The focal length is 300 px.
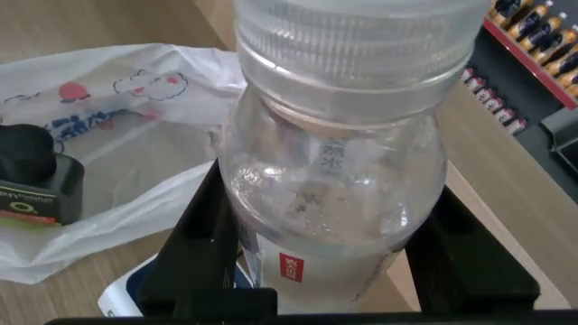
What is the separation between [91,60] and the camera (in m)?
0.317

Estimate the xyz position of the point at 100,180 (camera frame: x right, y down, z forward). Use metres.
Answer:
(-0.216, 0.020, 0.338)

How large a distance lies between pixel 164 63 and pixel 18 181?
192 mm

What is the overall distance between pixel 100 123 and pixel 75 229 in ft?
0.544

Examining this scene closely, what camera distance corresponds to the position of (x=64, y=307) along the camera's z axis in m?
0.264

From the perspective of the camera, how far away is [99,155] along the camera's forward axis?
35.2cm

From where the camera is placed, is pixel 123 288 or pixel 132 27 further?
pixel 132 27

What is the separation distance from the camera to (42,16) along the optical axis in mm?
351

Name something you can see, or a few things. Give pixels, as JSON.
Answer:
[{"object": "bottle", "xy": [339, 189]}, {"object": "bag", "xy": [107, 99]}]

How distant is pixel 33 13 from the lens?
34.8cm

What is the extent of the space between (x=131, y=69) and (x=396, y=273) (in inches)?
16.23

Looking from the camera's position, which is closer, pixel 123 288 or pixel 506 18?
pixel 123 288

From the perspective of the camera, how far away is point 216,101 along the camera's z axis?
1.236ft

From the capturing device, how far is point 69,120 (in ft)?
1.128

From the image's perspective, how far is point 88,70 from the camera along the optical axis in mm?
321

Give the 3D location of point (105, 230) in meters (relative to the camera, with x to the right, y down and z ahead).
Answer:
(-0.170, 0.063, 0.272)

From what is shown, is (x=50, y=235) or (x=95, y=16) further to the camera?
(x=95, y=16)

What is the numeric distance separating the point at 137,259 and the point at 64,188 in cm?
11.0
